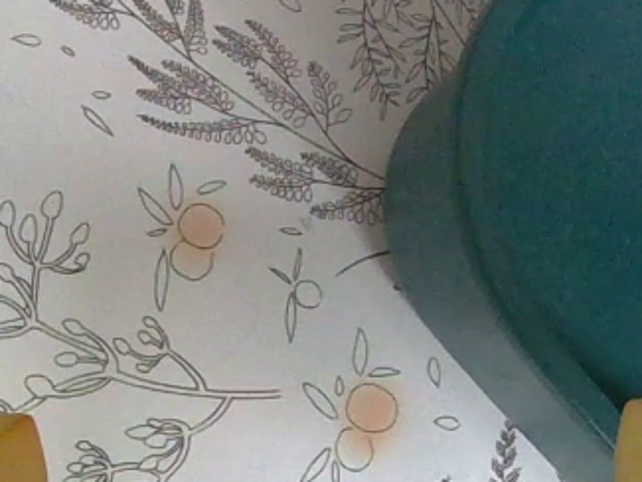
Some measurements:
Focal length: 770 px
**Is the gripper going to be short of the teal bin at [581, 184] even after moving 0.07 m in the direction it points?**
yes

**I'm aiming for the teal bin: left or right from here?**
Hmm, right.

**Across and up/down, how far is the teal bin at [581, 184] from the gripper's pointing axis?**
It's 0.069 m to the right and 0.022 m down.

